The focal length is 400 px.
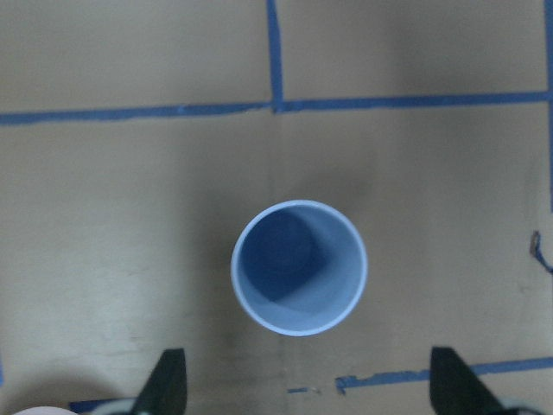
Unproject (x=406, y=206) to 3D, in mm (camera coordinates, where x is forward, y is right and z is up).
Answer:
(341, 108, 1)

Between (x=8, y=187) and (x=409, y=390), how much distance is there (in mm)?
374

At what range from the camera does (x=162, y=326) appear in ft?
1.08

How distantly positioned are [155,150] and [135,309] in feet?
0.43

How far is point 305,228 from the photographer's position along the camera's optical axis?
33.2 centimetres

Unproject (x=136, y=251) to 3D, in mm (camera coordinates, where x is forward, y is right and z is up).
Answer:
(325, -117, -36)

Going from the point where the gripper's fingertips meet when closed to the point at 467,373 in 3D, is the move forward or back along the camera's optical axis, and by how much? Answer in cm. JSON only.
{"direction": "back", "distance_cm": 3.7}

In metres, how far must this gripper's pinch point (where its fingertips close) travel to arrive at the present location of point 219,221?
0.18

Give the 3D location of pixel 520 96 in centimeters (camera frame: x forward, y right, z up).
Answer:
(34.4, 20.8, 9.6)

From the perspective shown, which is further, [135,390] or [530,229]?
[530,229]

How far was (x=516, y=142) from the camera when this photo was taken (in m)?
0.35

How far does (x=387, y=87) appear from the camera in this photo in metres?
0.34

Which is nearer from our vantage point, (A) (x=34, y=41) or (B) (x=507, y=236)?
(A) (x=34, y=41)

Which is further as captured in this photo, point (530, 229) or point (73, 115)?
point (530, 229)

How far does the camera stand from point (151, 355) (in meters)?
0.33

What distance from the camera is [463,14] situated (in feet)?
1.10

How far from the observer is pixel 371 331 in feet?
1.13

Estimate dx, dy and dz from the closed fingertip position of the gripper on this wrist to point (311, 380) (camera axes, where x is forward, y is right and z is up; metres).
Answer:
(0.181, 0.015, -0.090)

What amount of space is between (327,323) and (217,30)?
9.48 inches

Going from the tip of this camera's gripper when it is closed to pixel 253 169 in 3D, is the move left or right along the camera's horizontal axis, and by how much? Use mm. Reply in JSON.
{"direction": "left", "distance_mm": 34}

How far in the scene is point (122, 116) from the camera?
31.9 cm

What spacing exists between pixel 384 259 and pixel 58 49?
0.31 meters

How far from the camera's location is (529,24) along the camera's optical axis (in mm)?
342

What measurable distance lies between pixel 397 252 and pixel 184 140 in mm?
201

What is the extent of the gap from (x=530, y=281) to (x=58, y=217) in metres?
0.41
